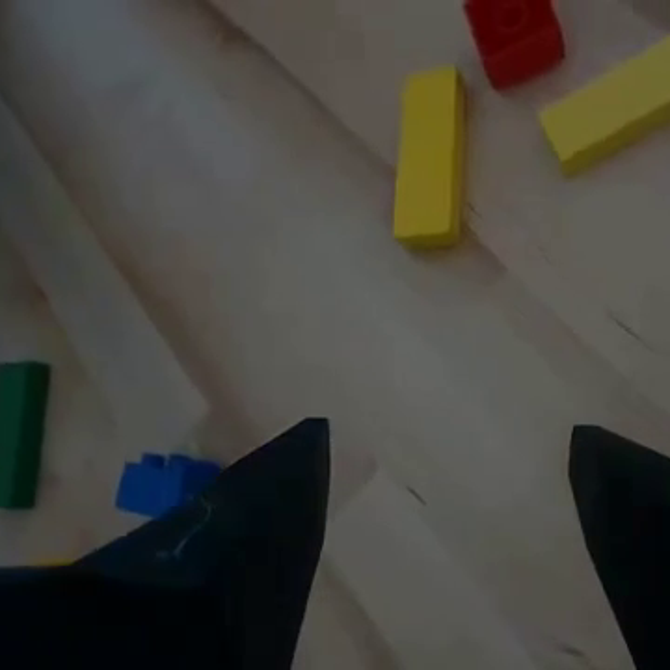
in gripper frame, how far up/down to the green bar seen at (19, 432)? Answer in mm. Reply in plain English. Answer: The TCP, moving up or down in gripper coordinates to center on the green bar seen at (19, 432), needs to go 98 mm down.
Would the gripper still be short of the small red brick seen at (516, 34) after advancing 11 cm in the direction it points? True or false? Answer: True.
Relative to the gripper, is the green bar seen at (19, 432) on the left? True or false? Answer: True.
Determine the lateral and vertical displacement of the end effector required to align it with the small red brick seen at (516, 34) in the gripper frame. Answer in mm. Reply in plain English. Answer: The alignment correction needed for the small red brick seen at (516, 34) in the end effector's frame is 34 mm right and 84 mm up.
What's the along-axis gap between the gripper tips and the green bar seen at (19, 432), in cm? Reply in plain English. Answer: The along-axis distance from the fingertips to the green bar seen at (19, 432) works out to 17.5 cm.
